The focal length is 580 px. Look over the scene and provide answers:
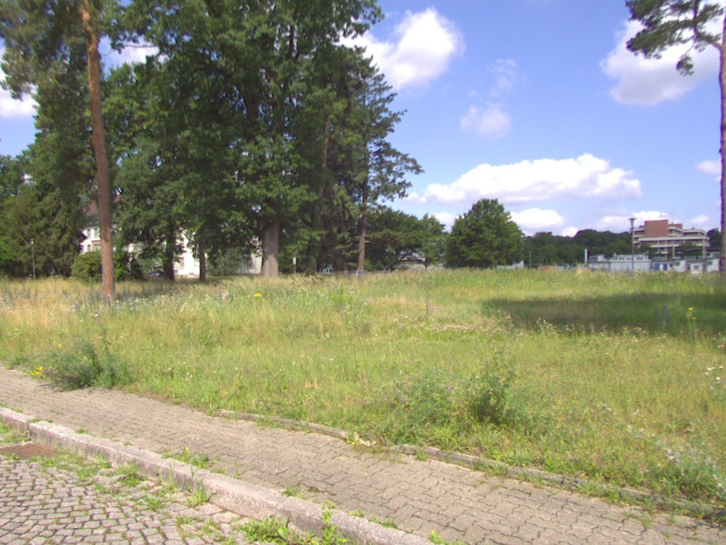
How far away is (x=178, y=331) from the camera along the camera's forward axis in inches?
471

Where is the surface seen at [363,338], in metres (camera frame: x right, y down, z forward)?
(-0.03, 1.37, 12.52)

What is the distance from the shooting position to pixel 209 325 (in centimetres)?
1308

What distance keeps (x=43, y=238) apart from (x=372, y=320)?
219 ft

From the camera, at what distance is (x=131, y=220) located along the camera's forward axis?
4953 cm

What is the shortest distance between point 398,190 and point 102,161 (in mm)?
58423

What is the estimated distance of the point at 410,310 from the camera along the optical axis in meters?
17.7

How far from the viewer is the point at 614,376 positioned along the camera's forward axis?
733 centimetres

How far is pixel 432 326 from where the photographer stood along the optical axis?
13909mm

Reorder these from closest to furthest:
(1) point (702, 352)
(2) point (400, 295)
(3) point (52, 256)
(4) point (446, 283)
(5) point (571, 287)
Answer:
(1) point (702, 352)
(2) point (400, 295)
(5) point (571, 287)
(4) point (446, 283)
(3) point (52, 256)

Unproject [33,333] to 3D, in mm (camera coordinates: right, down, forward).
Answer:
(-6965, 1256, 11447)

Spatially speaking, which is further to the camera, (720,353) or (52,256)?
(52,256)

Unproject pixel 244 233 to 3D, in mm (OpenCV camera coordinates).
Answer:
(-7317, -2335, 34781)

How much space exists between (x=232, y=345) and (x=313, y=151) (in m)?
25.9

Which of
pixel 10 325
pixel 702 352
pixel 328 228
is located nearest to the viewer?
pixel 702 352

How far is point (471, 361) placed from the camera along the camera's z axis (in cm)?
868

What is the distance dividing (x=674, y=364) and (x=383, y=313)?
9.85m

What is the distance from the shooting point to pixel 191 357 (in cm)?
956

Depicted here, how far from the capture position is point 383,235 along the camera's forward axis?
77.8m

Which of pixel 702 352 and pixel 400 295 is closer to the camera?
pixel 702 352

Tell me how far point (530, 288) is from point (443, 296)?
6138mm

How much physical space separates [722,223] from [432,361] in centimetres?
3357

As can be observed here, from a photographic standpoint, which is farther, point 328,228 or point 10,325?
point 328,228
